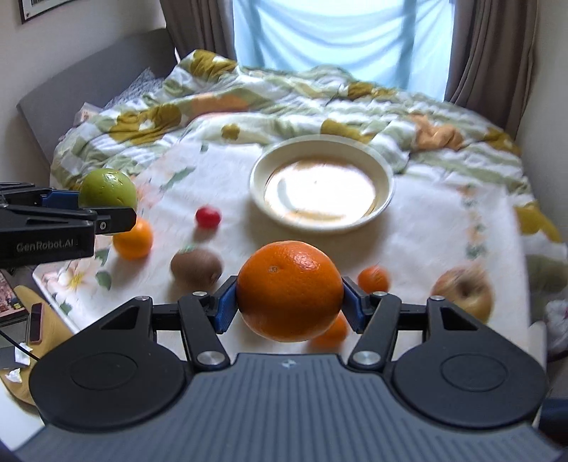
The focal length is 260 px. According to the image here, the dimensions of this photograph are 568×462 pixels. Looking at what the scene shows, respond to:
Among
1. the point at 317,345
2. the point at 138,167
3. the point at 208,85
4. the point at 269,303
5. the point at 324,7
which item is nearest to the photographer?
the point at 269,303

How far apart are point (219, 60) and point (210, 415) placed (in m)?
1.268

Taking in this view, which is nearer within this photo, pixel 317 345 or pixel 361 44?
pixel 317 345

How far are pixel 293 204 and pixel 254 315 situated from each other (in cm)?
24.8

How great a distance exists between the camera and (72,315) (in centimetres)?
23.4

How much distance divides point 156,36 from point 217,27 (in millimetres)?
408

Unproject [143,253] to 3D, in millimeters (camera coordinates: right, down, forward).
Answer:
(-182, 41, 298)

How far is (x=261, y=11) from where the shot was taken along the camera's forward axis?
121.2cm

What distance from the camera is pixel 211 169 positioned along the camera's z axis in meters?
0.424

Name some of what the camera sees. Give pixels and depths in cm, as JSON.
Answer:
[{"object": "cream bowl", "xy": [257, 184], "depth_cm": 35.3}, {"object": "kiwi", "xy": [196, 267], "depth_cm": 25.6}, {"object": "mandarin", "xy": [132, 239], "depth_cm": 28.4}, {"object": "yellow apple", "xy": [463, 293], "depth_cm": 19.8}, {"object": "small red fruit", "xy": [207, 216], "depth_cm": 32.6}, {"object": "small orange fruit", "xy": [373, 279], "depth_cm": 24.5}]

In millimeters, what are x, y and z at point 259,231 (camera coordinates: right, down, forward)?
(-35, 14, 329)

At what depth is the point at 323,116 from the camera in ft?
2.639

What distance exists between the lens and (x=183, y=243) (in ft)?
1.057

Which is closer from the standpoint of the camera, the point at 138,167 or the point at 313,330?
the point at 313,330

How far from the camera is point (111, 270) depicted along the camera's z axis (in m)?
0.295

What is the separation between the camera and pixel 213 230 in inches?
13.15

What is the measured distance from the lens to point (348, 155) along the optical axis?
40.2 centimetres

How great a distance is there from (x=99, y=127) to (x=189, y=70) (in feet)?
1.608
